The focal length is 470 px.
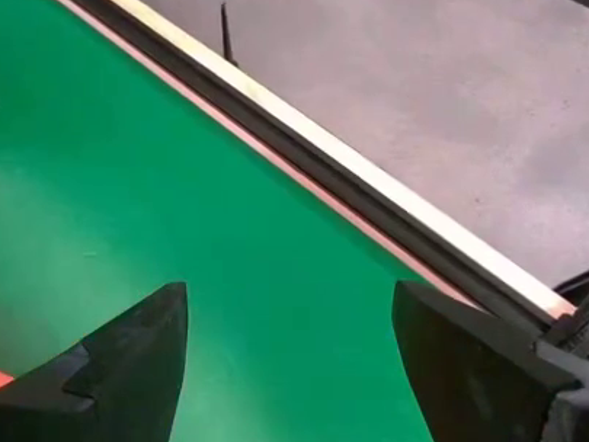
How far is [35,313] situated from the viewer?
358 mm

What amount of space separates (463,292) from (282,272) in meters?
0.132

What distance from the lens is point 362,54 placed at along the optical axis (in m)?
1.522

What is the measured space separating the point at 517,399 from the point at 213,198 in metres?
0.339

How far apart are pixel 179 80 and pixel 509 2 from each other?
4.975ft

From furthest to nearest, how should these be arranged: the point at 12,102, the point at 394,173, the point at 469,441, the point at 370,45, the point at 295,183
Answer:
the point at 370,45, the point at 394,173, the point at 12,102, the point at 295,183, the point at 469,441

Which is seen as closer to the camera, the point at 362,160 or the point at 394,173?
the point at 362,160

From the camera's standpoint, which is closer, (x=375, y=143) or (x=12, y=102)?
(x=12, y=102)

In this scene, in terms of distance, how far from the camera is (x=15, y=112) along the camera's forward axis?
430 millimetres

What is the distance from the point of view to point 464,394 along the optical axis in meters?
0.081

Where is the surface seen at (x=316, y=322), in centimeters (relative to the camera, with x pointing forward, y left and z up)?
(34.9, -1.5, -7.4)

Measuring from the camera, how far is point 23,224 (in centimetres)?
38.7

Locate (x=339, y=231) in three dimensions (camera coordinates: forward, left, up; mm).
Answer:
(374, -34, -9)

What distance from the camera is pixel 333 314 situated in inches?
13.83

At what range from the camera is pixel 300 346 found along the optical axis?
34.3 cm

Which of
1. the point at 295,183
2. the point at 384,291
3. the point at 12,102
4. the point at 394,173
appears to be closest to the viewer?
the point at 384,291

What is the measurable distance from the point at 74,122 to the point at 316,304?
278mm

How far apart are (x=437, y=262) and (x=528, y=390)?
0.982 ft

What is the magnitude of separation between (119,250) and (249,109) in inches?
6.44

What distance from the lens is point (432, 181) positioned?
134.4 centimetres

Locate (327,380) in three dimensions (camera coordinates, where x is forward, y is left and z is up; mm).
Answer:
(334, -23, -112)

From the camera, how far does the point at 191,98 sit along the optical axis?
1.392 feet

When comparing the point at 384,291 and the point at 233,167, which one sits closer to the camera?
the point at 384,291
